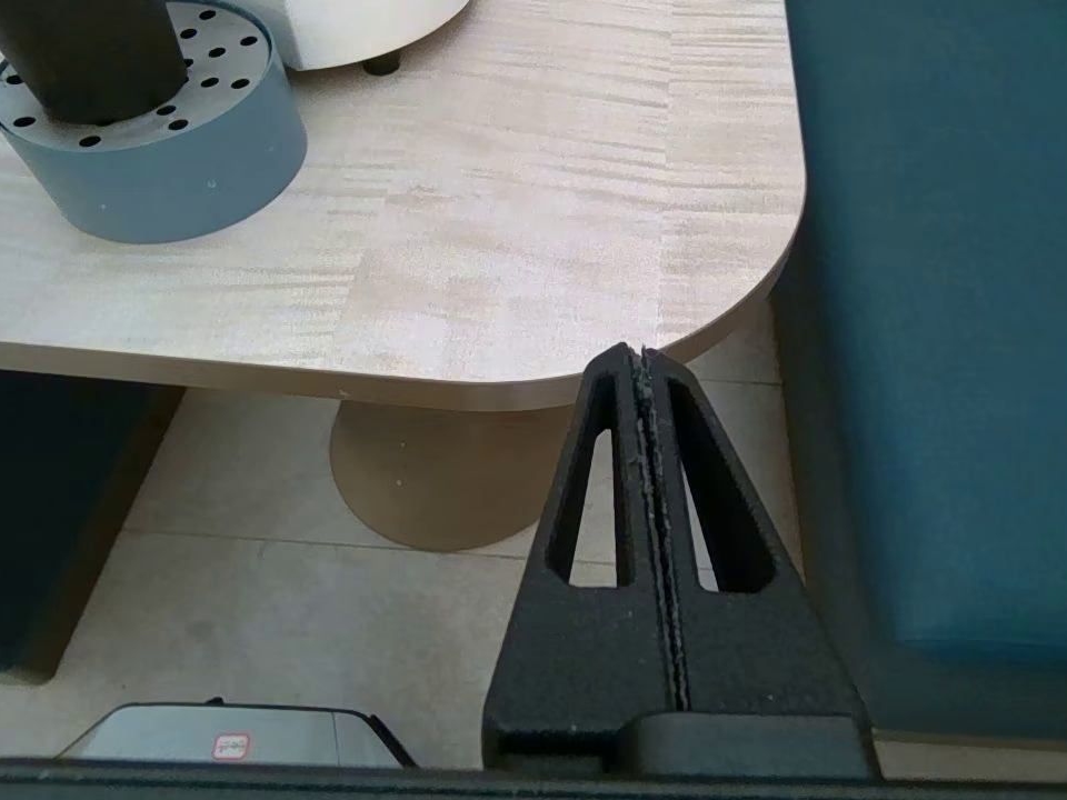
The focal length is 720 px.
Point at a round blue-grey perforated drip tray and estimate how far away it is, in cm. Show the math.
Position in the image: (159, 176)
Edge pixels: (33, 174), (286, 82)
Apparent size = sqrt((286 - 33)^2 + (174 - 82)^2) = 269 px
Physical size: about 11.0 cm
Distance from the camera = focal length * physical size / apparent size = 720 * 11.0 / 269 = 29.4 cm
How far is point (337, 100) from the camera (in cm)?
37.1
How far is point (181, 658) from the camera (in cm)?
91.8
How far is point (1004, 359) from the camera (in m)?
0.62
